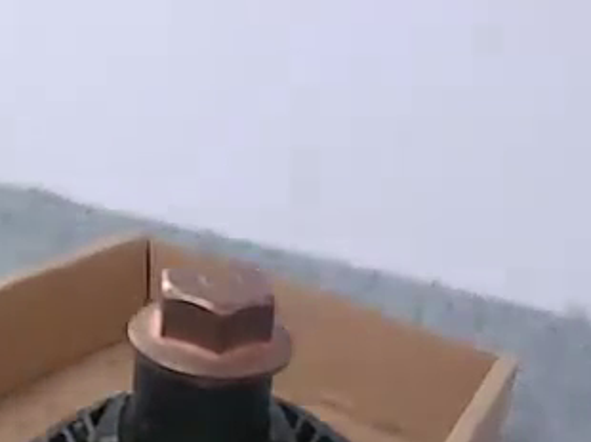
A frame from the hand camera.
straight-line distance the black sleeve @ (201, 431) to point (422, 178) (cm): 35.7
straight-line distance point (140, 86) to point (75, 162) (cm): 6.8
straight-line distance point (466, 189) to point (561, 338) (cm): 8.6
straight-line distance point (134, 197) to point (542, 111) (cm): 23.3
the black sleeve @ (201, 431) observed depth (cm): 10.9
